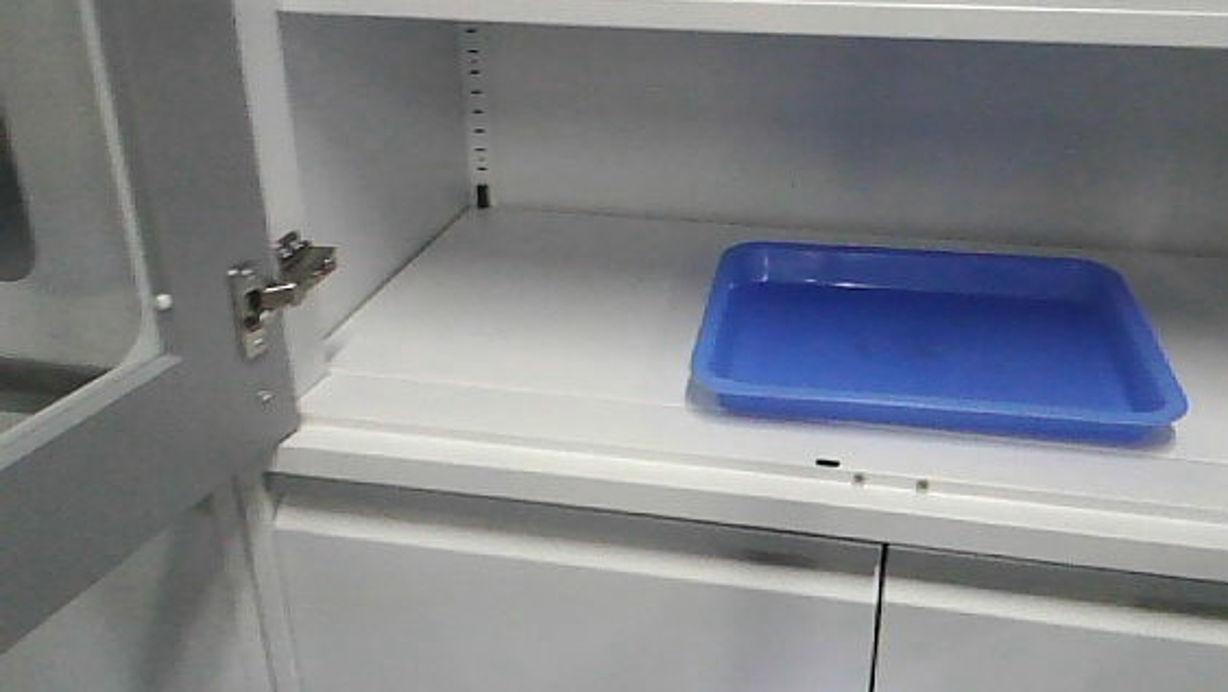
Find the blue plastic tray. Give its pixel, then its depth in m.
(1069, 339), 0.841 m
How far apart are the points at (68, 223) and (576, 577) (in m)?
0.414
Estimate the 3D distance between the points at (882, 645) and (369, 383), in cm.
41.0
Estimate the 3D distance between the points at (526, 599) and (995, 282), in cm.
46.8
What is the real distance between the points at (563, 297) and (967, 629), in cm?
42.7
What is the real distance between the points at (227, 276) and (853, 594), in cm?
44.4
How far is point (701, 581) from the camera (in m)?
0.733
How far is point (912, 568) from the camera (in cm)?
70.2
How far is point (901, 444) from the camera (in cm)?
71.4
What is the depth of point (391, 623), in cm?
81.3
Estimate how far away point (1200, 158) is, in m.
0.983
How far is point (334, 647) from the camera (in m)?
0.837
